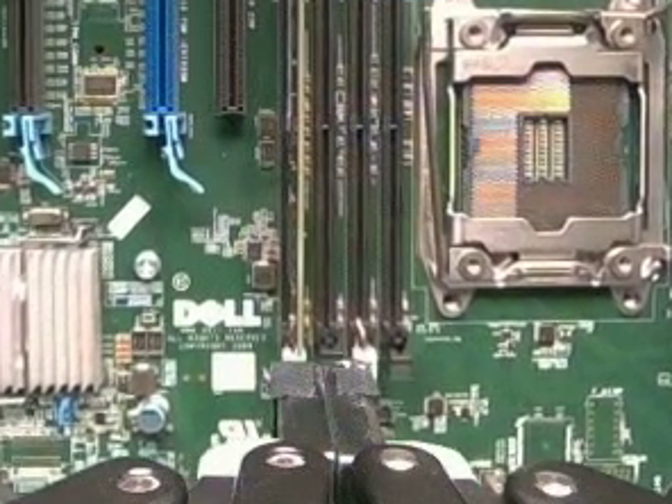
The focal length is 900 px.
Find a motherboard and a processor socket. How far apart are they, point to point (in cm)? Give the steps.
Motherboard: at (314, 60), depth ≈ 27.0 cm
Processor socket: at (541, 101), depth ≈ 27.1 cm
Gap in the image plane ≈ 7.0 cm
Depth gap = 27.1 − 27.0 = 0.1 cm
Total distance = √(gap in the image plane² + depth gap²) = √(7.0² + 0.1²) = 7.0 cm
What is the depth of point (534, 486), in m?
0.101
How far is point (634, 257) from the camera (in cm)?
27.1
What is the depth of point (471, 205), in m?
0.271
